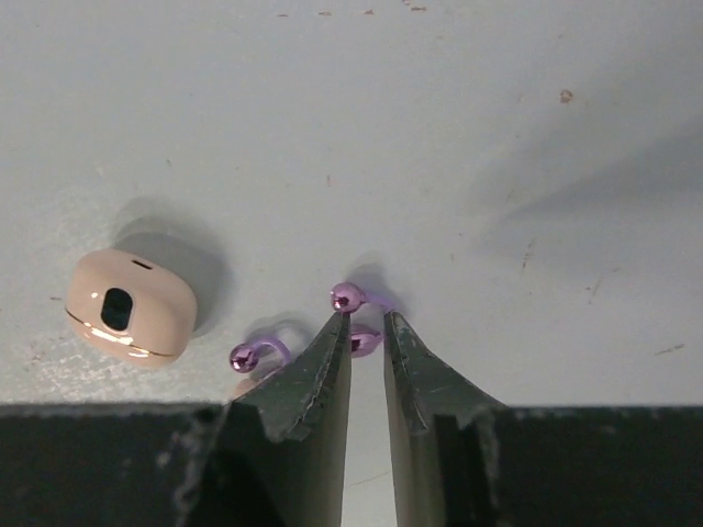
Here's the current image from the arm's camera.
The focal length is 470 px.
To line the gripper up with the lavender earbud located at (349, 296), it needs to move 0.7 cm to the left.
